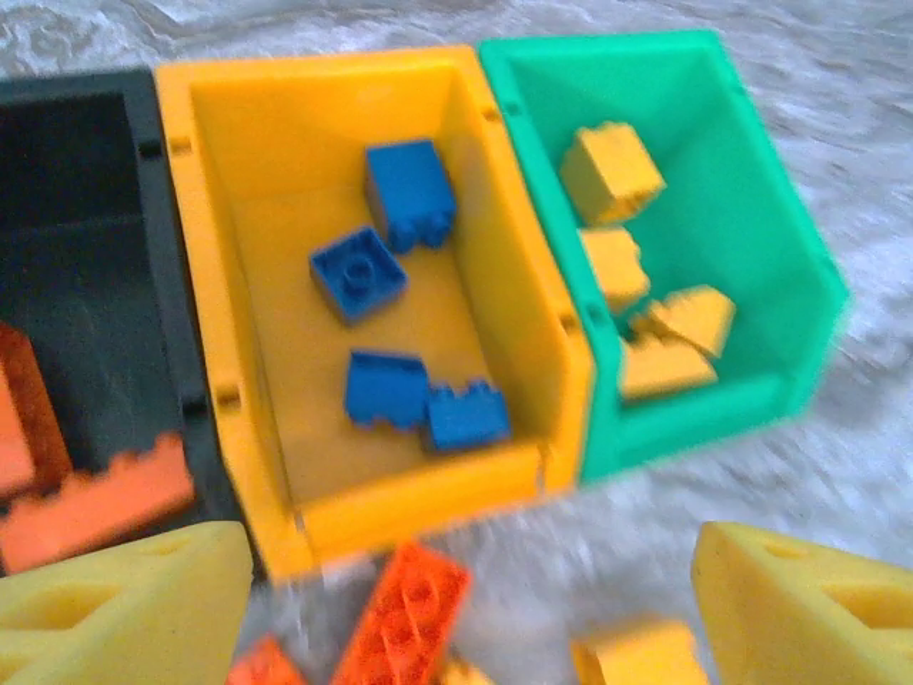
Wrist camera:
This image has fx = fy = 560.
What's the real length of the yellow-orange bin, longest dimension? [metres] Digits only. 0.181
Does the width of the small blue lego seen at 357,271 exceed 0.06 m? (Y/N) N
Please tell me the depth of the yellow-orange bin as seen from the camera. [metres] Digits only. 0.226
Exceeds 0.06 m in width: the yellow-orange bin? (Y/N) Y
